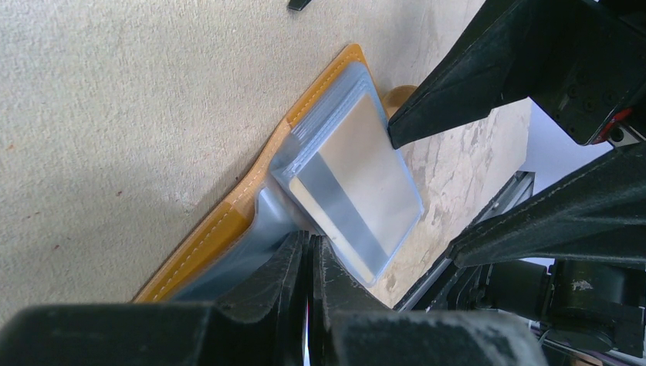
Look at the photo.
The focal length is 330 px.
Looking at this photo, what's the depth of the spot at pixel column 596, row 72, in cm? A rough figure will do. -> 13 centimetres
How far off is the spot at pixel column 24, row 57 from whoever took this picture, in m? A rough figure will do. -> 0.08 metres
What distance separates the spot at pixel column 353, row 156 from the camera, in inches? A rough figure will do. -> 6 inches
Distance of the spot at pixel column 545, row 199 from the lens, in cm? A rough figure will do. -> 10 centimetres
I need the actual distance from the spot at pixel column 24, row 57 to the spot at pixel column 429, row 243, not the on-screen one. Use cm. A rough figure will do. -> 27 centimetres
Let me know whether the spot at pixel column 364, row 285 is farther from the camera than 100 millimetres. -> yes
